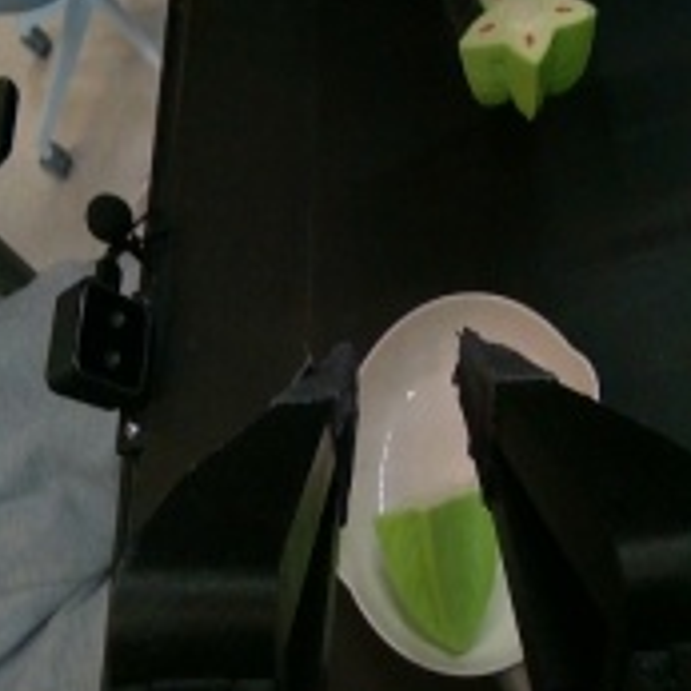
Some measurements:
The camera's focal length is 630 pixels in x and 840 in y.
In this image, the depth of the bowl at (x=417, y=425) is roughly 13 in.
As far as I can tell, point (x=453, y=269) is 14 in from the camera.
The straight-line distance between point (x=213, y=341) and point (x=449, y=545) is 8 in.
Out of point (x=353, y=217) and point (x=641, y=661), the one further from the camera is point (x=353, y=217).
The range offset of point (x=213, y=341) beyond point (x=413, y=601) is 5 in.
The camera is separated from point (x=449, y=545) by 11 in.
